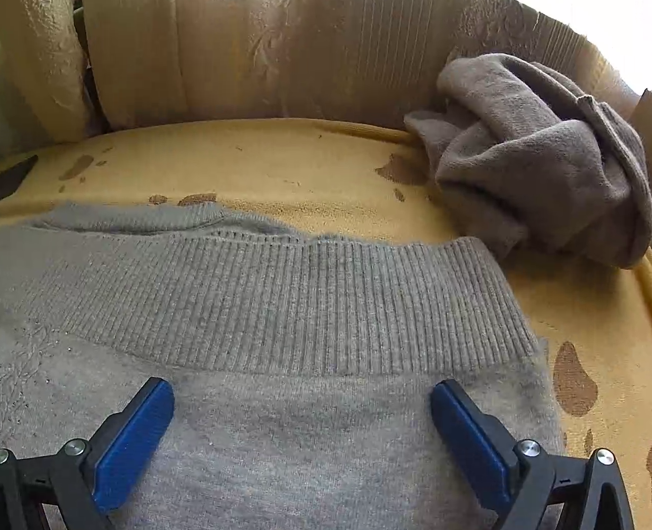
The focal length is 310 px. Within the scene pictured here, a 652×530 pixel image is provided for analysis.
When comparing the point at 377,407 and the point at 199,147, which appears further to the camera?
the point at 199,147

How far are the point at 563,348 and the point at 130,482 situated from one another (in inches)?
8.13

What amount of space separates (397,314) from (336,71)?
0.716 ft

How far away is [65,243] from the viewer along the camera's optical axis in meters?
0.148

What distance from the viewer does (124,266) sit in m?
0.138

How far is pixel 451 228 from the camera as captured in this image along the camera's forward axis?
183 mm

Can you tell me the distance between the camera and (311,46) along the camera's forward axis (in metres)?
0.216

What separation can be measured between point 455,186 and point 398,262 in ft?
0.206

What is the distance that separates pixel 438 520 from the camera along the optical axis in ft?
0.237

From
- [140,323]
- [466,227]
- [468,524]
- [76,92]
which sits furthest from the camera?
[76,92]

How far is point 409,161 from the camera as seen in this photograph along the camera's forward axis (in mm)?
229

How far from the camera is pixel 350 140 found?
0.796ft

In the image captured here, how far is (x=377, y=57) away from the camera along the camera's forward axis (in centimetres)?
22.3

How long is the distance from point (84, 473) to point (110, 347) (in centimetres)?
7.2

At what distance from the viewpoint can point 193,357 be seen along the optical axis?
0.110m

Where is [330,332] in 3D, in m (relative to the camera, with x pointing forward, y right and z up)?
(0.121, 0.002, -0.026)

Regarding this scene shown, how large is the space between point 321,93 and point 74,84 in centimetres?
24.0

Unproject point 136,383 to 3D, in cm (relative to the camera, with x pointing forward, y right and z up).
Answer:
(9.8, -7.3, -4.5)

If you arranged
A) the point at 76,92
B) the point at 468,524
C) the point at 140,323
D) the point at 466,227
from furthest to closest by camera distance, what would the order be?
the point at 76,92, the point at 466,227, the point at 140,323, the point at 468,524

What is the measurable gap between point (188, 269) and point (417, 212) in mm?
137

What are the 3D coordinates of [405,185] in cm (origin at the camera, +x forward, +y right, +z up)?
(20.8, 5.6, 5.5)

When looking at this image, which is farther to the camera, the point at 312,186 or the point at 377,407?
the point at 312,186

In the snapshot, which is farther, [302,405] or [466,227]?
[466,227]
